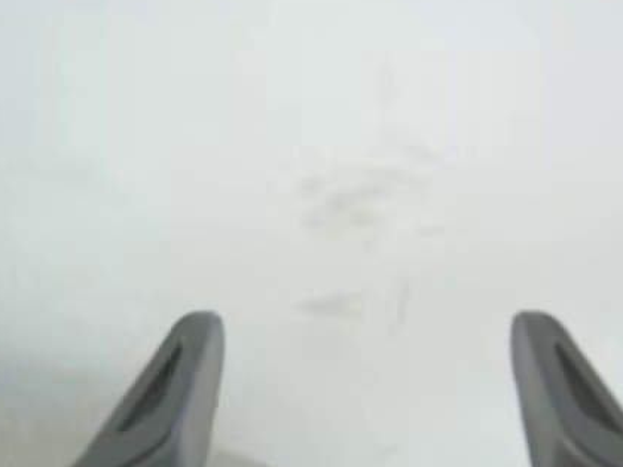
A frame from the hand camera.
how far away is the surface at (586, 61) from the camera in this shot
(1) 212.8 centimeters
(2) 49.3 centimeters
(3) 23.8 centimeters
(4) 102.5 centimeters
Answer: 2
How far from the camera would you say the surface at (125, 170) is?
(1) 94.1 centimeters
(2) 50.1 centimeters
Answer: 2
So which is further, the surface at (191, 203) or the surface at (341, 460)?
(1) the surface at (341, 460)
(2) the surface at (191, 203)
Answer: 1
Can you estimate how far the surface at (341, 460) is from the surface at (168, 121)?
(1) 38.1 centimeters
(2) 18.3 centimeters
(3) 12.7 centimeters
(4) 26.4 centimeters
Answer: 1
What is the distance between the camera and the surface at (481, 429)?
(1) 41.3 centimeters
(2) 116.8 centimeters
(3) 69.4 centimeters
Answer: 3
Along the viewing direction, how far away is the surface at (168, 121)?
(1) 75.7 centimeters
(2) 48.4 centimeters
(3) 19.8 centimeters
(4) 31.0 centimeters
Answer: 2
What's the range from the camera to the surface at (100, 164)?
(1) 49.6 centimeters
(2) 86.5 centimeters
(3) 150.8 centimeters
Answer: 1
Can you measure the surface at (191, 203) to the surface at (481, 429)?
(1) 24.3 centimeters
(2) 15.9 centimeters
(3) 57.2 centimeters
(4) 37.3 centimeters
Answer: 4
